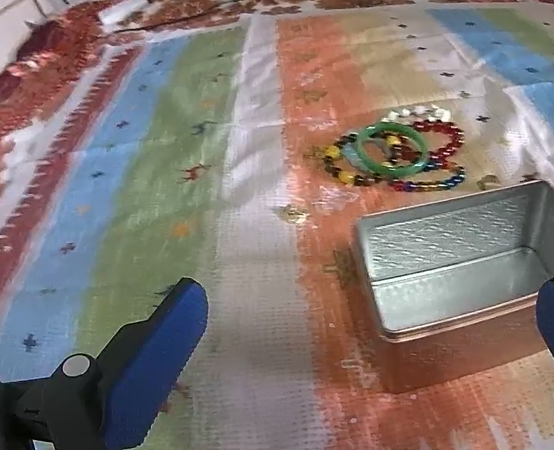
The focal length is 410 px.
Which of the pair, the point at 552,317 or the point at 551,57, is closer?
the point at 552,317

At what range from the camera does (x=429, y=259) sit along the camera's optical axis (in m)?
0.278

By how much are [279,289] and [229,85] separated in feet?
1.248

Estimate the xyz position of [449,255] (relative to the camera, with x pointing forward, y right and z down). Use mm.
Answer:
(277, 124, 25)

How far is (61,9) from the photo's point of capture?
3.308 feet

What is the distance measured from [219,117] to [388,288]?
0.329 meters

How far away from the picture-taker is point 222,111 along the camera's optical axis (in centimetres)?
52.0

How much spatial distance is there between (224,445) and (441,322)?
0.148m

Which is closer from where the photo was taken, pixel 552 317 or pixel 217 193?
pixel 552 317

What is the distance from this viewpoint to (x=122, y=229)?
14.96 inches

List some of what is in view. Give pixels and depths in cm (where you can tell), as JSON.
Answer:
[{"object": "striped cloth", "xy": [207, 197], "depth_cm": 39.5}, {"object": "green bangle", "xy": [390, 149]}, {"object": "pale bead bracelet", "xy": [425, 113]}]

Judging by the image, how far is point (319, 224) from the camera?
0.347 metres

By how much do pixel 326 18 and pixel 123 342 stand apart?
79.9 cm

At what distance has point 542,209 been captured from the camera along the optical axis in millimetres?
243

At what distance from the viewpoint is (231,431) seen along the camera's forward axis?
0.746 feet

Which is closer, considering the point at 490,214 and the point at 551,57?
the point at 490,214

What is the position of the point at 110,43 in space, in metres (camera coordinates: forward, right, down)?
(0.834, -0.415, -0.401)

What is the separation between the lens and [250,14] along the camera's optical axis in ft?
2.686
